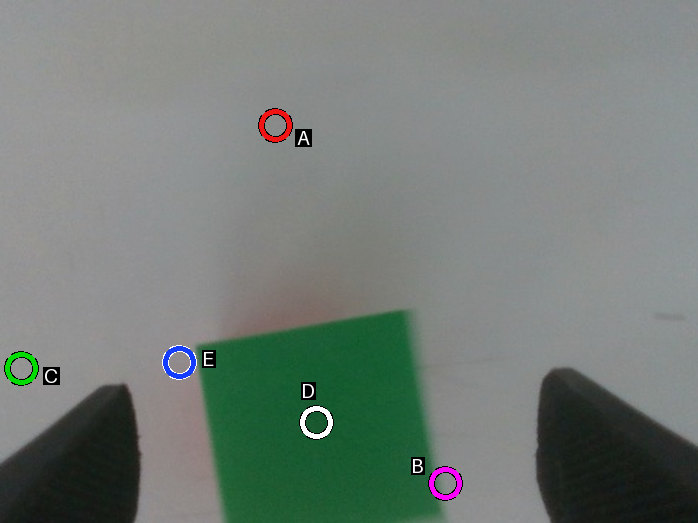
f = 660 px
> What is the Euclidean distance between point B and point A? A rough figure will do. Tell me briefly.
Straight-line distance, point B to point A: 147 millimeters.
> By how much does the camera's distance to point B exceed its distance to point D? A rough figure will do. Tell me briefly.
Subtracting the depth of point D from that of point B gives 104 millimeters.
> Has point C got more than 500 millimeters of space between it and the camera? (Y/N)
N
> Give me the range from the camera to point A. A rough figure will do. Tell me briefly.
Seen from the camera, point A lies at a depth of 248 millimeters.
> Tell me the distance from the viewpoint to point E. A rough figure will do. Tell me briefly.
Measured from the camera, point E is 235 millimeters away.
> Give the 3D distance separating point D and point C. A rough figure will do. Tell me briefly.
distance from point D to point C is roughly 140 millimeters
